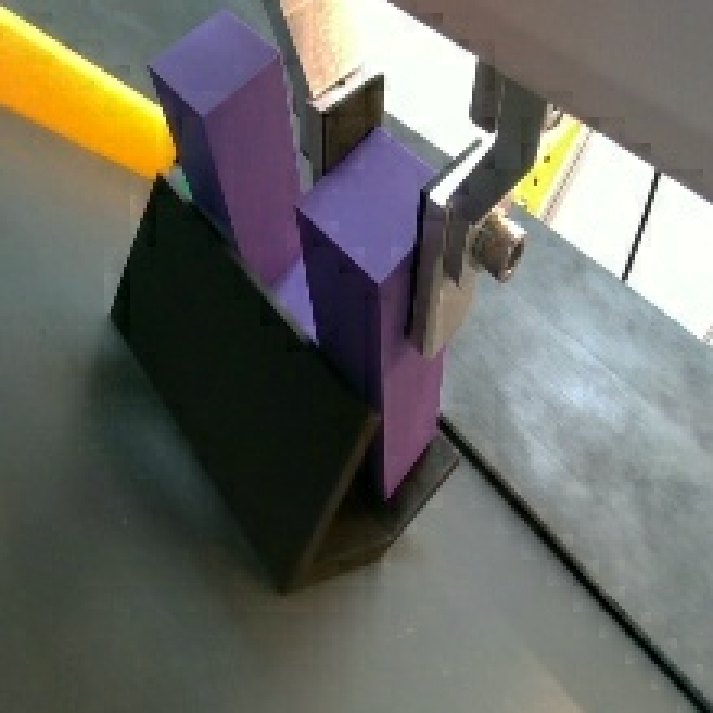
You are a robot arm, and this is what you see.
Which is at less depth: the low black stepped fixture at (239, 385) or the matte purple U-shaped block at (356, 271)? the matte purple U-shaped block
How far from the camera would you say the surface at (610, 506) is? ~333 millimetres
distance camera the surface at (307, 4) ~119 millimetres
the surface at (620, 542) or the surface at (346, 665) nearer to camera the surface at (346, 665)
